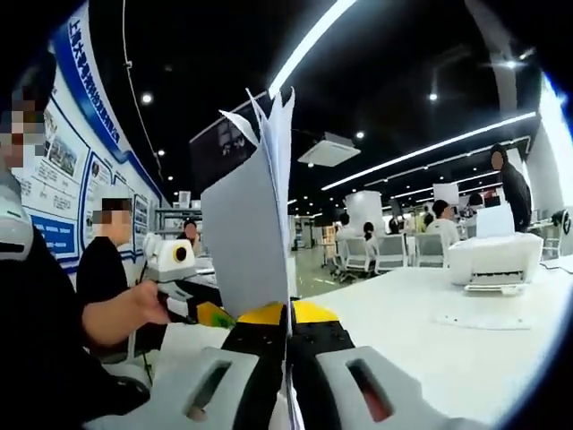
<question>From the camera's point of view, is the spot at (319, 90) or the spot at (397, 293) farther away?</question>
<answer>The spot at (319, 90) is the more distant one.</answer>
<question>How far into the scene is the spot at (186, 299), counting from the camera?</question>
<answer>8.0 inches from the camera.</answer>
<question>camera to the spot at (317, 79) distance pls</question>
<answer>Looks like 75.6 inches.</answer>
